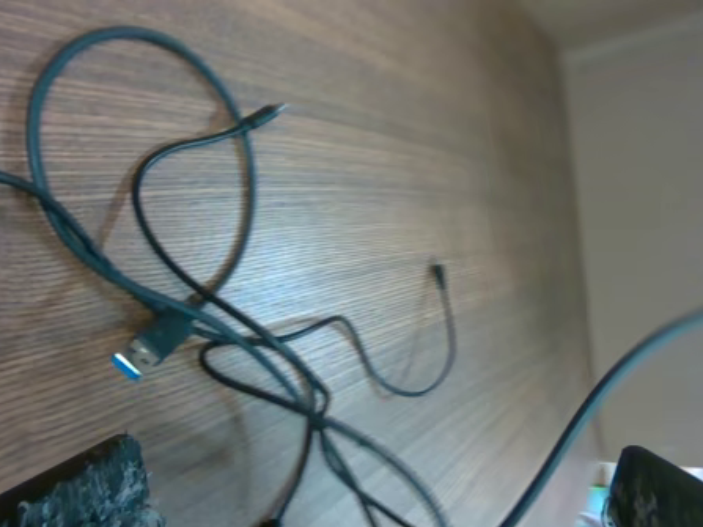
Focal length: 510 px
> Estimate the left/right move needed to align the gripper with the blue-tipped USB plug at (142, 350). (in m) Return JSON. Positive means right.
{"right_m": -0.09}
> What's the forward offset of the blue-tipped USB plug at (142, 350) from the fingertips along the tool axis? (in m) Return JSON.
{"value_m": 0.09}
